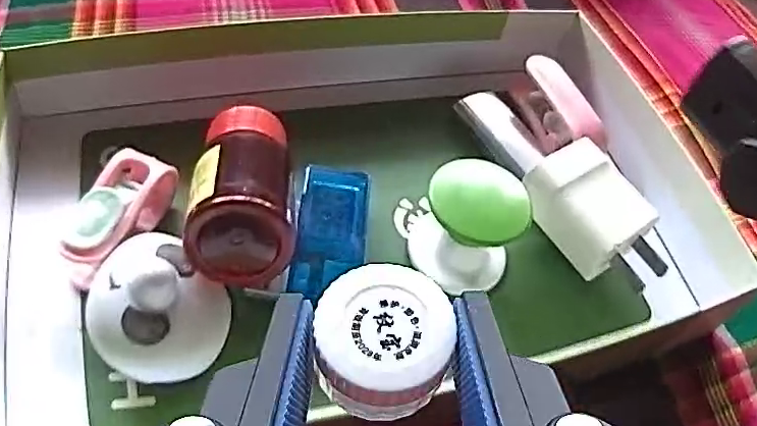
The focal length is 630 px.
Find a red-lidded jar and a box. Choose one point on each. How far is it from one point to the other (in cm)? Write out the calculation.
Red-lidded jar: pixel (238, 227), depth ≈ 16.5 cm
Box: pixel (63, 103), depth ≈ 22.1 cm
Offset in the image plane ≈ 9.2 cm
Depth offset = 22.1 − 16.5 = 5.6 cm
Total distance = √(offset in the image plane² + depth offset²) = √(9.2² + 5.6²) = 10.8 cm
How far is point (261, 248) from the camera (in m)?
0.169
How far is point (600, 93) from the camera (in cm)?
26.1
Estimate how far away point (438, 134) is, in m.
0.249
